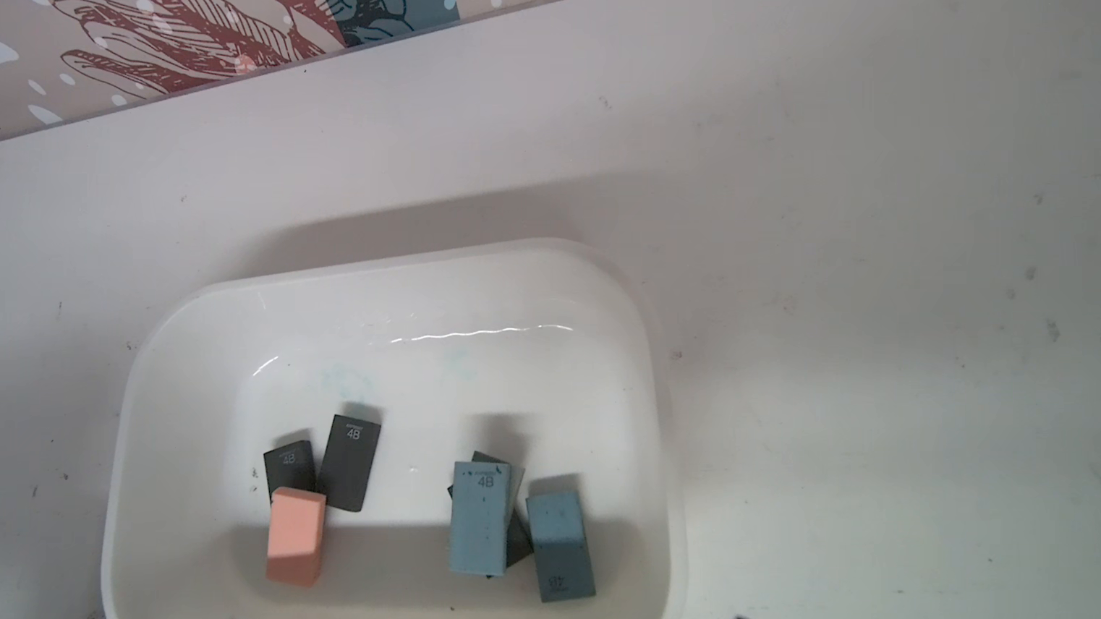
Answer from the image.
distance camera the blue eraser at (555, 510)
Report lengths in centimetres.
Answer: 22.8 centimetres
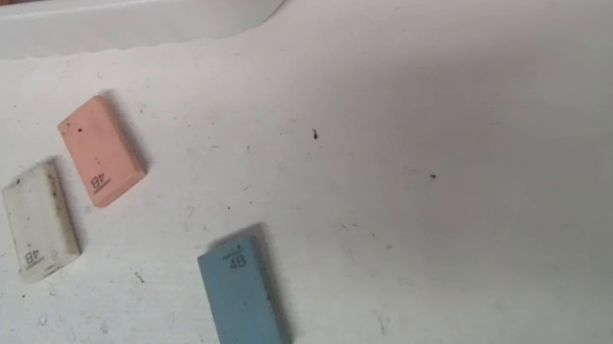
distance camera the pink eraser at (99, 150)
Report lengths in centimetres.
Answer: 25.1 centimetres
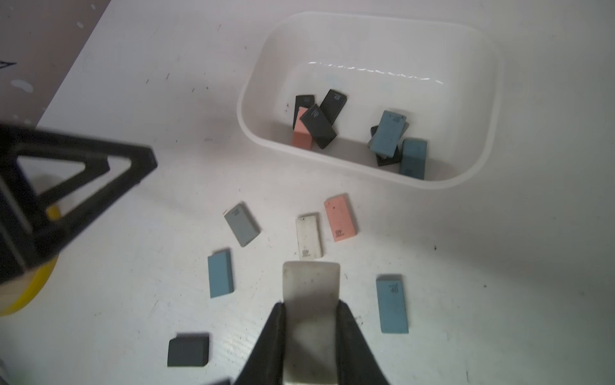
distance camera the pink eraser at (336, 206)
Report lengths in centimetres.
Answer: 24.5 centimetres
